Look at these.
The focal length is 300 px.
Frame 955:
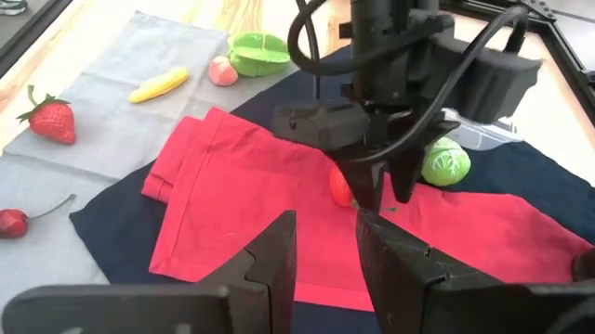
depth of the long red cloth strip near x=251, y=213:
9.9in.
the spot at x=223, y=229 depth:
9.4in.
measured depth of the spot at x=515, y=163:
13.9in.
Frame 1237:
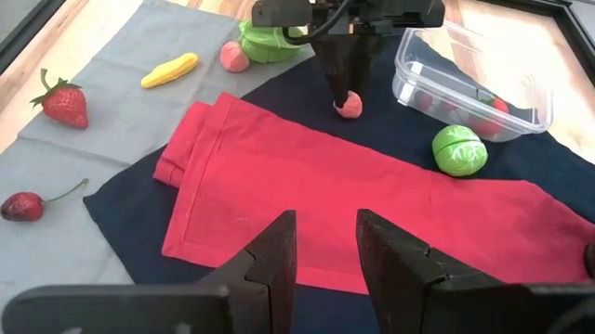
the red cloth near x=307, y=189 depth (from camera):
10.4in.
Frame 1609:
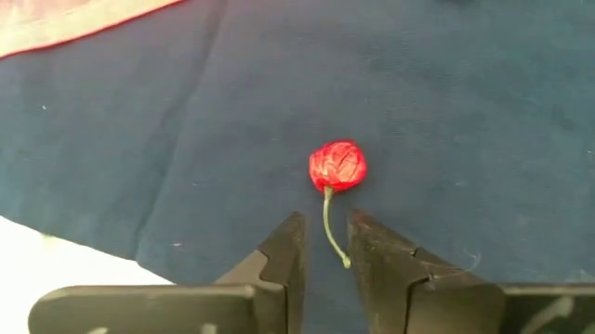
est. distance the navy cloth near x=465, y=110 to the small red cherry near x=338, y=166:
2.3in.
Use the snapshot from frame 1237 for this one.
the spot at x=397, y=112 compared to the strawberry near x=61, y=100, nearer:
The strawberry near x=61, y=100.
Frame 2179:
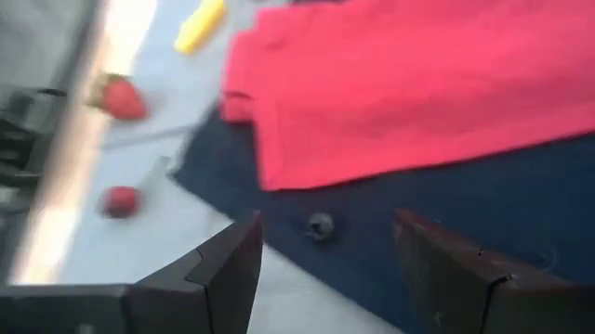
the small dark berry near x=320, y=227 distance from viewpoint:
6.2in.
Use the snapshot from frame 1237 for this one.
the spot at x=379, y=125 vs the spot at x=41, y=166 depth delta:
3.4in.
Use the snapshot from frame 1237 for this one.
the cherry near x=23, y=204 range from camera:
8.2in.
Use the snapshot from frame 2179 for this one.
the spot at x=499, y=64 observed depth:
6.8in.
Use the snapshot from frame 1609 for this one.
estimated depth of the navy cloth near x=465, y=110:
4.9in.
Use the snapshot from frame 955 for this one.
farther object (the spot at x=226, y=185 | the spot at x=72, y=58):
The spot at x=72, y=58.
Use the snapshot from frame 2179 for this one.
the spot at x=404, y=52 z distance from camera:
7.7in.
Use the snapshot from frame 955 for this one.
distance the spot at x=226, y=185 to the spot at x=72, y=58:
8.8in.
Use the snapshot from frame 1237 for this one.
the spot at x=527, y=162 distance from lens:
13.2in.
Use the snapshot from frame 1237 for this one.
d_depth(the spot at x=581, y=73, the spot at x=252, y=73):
5.0in.
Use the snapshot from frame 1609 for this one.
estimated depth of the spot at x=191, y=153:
5.1in.
